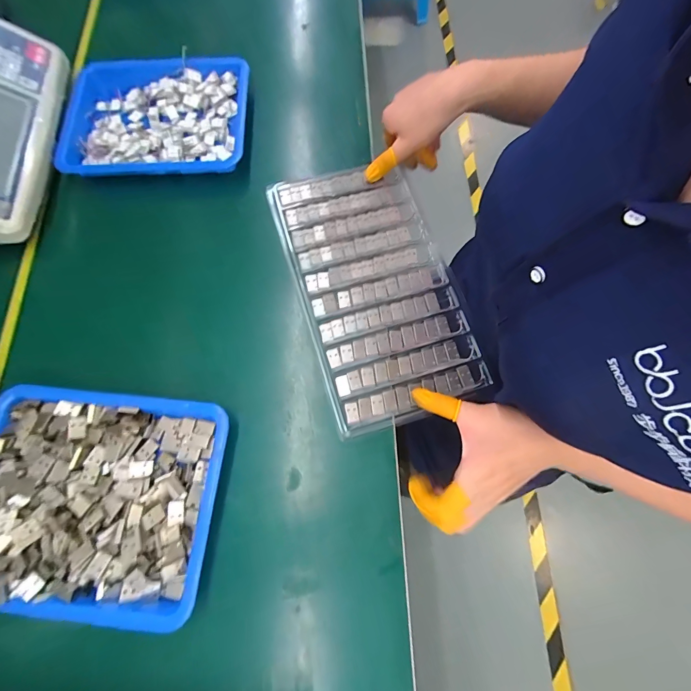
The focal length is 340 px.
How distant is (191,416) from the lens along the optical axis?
12.62 inches

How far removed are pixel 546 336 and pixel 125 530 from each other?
1.150ft

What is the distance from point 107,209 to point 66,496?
325 mm

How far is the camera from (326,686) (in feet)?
0.905

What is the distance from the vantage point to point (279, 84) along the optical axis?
130.3 centimetres

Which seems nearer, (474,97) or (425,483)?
(425,483)

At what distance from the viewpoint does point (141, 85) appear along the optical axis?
444 millimetres

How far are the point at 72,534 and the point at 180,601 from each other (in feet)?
0.337

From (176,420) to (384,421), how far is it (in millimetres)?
194

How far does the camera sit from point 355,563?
0.972ft

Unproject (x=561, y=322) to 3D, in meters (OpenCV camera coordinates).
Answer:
(0.132, -0.014, 0.210)

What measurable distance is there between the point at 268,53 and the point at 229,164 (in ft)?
3.314

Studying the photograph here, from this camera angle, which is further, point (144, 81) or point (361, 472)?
point (144, 81)

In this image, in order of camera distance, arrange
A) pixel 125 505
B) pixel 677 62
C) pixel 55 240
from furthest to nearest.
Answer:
pixel 55 240
pixel 125 505
pixel 677 62

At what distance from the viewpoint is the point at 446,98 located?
0.330m

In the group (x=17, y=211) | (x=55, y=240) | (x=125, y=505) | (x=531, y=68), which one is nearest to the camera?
(x=125, y=505)

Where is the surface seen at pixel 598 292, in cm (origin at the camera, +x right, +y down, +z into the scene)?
(13.7, -2.8, 18.6)

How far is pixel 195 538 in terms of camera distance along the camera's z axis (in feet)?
0.939

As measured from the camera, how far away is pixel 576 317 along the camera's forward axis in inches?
7.88

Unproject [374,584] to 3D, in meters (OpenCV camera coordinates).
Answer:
(0.024, 0.203, 0.291)

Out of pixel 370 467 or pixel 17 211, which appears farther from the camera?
pixel 17 211

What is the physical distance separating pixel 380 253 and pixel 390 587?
0.314 meters

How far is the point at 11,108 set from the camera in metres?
0.393
